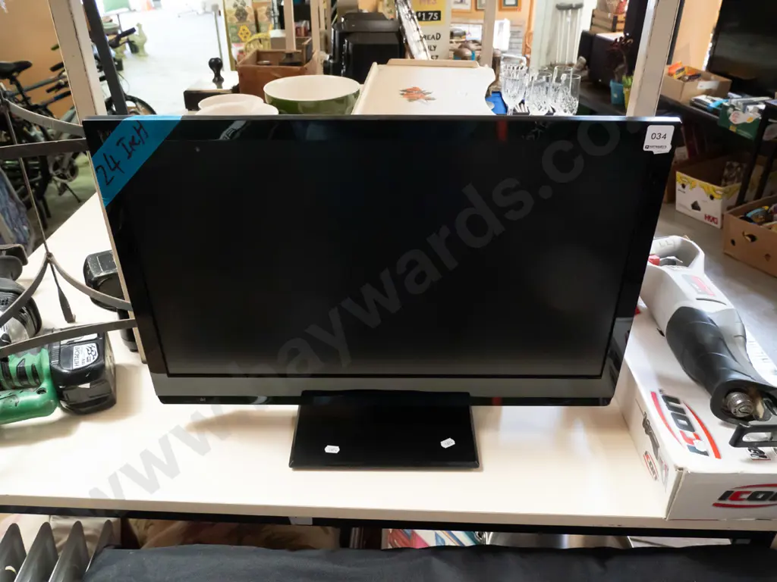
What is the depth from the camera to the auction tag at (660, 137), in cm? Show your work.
Edges: (644, 139), (672, 139)
Actual span parallel to the image plane ≈ 2.7 cm
Span in the image = 672 − 644 = 28 px
Focal length ≈ 630 px
Distance = focal length × actual span ÷ span in the image = 630 × 2.7 ÷ 28 = 60.8 cm
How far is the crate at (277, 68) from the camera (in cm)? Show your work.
Edges: (238, 81), (314, 60)
Actual span parallel to the image plane ≈ 26.3 cm
Span in the image = √((314 − 238)² + (81 − 60)²) = 79 px
Distance = focal length × actual span ÷ span in the image = 630 × 26.3 ÷ 79 = 209.7 cm
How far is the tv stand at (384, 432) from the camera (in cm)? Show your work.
Edges: (293, 432), (475, 432)
Actual span parallel to the image plane ≈ 23.4 cm
Span in the image = 475 − 293 = 182 px
Distance = focal length × actual span ÷ span in the image = 630 × 23.4 ÷ 182 = 81.0 cm
